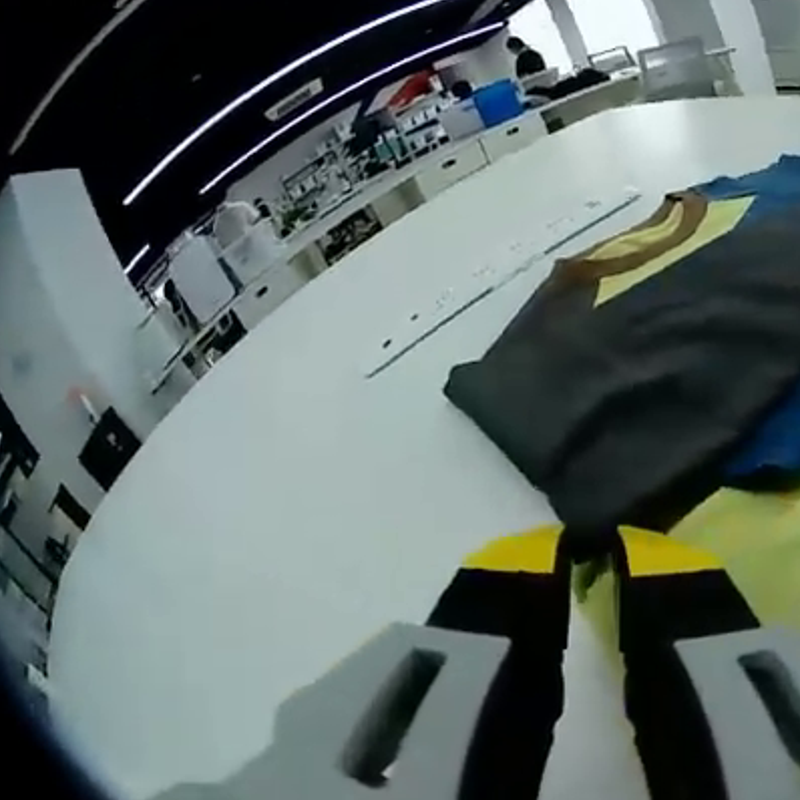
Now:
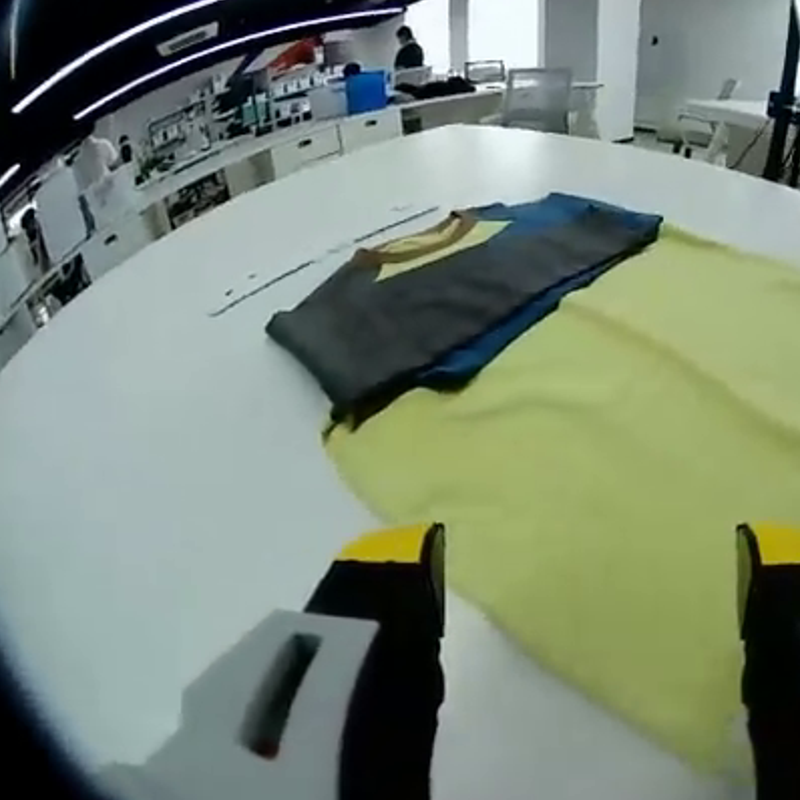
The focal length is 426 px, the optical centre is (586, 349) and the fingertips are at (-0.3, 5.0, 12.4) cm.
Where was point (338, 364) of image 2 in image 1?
[567, 447]
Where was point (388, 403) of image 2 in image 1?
[678, 521]
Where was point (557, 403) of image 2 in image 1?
out of view
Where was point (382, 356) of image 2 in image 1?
[645, 432]
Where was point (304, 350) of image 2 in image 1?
[506, 431]
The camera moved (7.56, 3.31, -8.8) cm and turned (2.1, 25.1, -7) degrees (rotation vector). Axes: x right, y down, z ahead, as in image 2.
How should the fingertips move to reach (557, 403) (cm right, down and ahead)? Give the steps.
Match in image 1: out of view, so can't triangulate
Depth ≈ 22.1 cm
Right of the camera = (x − centre x) × depth ÷ focal length = (557 − 586) × 22.1 ÷ 426 = -1.5 cm
Down from the camera = (y − centre y) × depth ÷ focal length = (403 − 349) × 22.1 ÷ 426 = 2.8 cm
Offset = (right, down, depth) − fingertips = (-1.5, 2.8, 22.1) − (-0.3, 5.0, 12.4) = (-1.2, -2.2, 9.7) cm
Between the fingers? no
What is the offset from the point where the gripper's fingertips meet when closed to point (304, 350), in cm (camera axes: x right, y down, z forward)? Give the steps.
Match in image 1: (506, 431)
Lens distortion: large, but it has little effect on this depth
With the camera's turn undone = (506, 431) rotated by (-2.1, -25.1, 7) degrees = (264, 441)
Parallax in y = 441 − 350 = 91 px
Pixels from centre = 441 − 349 = 92 px
Depth = (focal length × move down − pixels from centre × move ahead) ÷ parallax = (426 × 3.31 − 92 × (-8.8)) ÷ 91 = (1410.06 − (-809.6)) ÷ 91 = 2219.66 ÷ 91 = 24.4 cm
Right of the camera ≈ -19.2 cm
Down from the camera ≈ 0.1 cm
Offset = (right, down, depth) − fingertips = (-19.2, 0.1, 24.4) − (-0.3, 5.0, 12.4) = (-18.9, -4.9, 12.0) cm
Between the fingers? no
